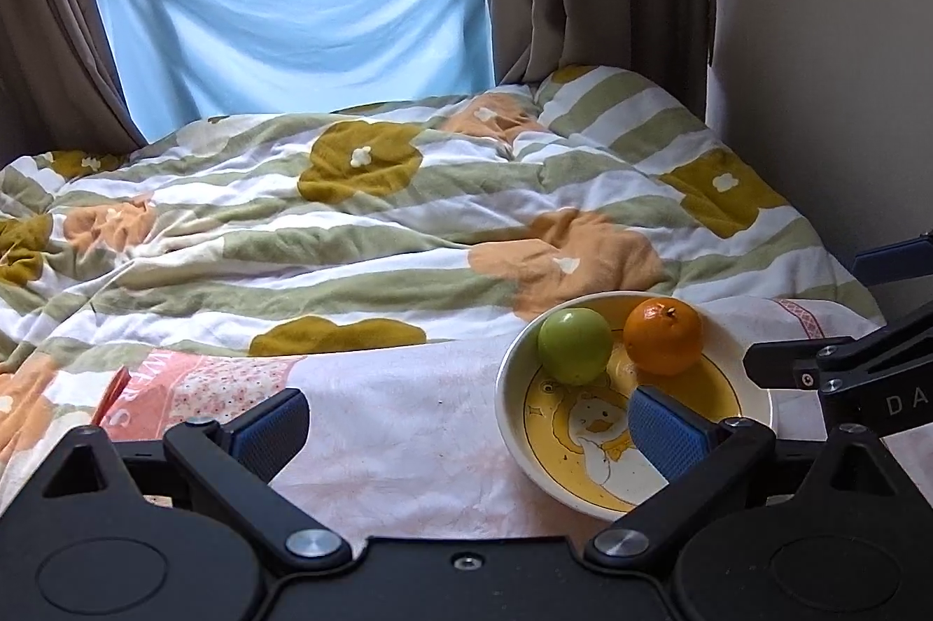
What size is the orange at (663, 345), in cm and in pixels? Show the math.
Actual size: about 5.7 cm
Endpoints: (663, 298), (663, 376)
Apparent size = 376 - 298 = 78 px
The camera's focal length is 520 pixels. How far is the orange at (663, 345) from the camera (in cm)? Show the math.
Distance from the camera = focal length * actual size / apparent size = 520 * 5.7 / 78 = 38.0 cm
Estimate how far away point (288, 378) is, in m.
0.409
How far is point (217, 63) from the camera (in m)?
1.342
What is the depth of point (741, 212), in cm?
79.7
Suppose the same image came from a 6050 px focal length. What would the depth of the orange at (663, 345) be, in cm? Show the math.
Distance from the camera = focal length * actual size / apparent size = 6050 * 5.7 / 78 = 442.1 cm
